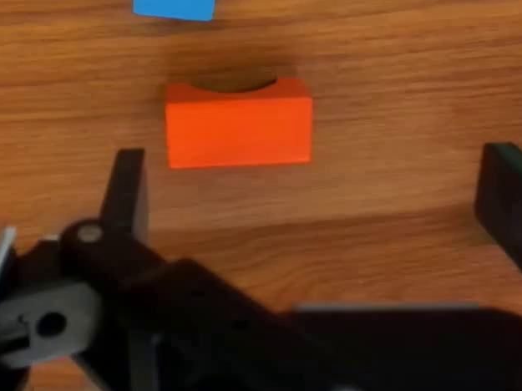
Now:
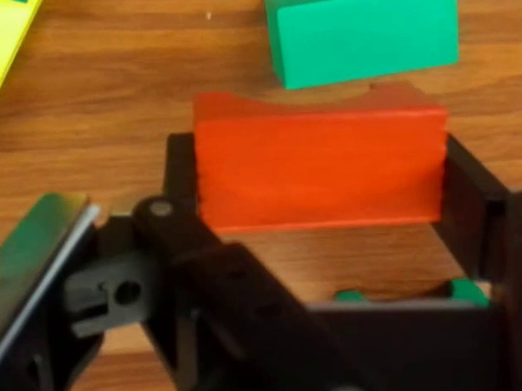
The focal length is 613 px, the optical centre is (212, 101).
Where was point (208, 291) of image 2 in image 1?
on the gripper
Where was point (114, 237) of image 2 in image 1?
on the gripper
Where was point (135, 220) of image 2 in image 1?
on the gripper
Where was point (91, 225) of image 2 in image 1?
on the gripper
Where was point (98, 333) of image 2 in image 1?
on the gripper
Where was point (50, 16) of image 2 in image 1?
out of view
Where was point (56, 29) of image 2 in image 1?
out of view
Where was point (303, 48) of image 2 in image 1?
out of view
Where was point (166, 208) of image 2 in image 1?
on the gripper
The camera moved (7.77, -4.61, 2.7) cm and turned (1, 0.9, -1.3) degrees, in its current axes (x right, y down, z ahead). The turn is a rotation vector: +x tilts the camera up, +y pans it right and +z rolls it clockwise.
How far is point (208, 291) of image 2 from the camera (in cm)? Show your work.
Same point in image 1: it moves with the camera, so can't triangulate
Depth by eye ≈ 9.1 cm
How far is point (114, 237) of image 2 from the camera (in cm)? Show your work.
Same point in image 1: it moves with the camera, so can't triangulate
Depth by eye ≈ 12.0 cm
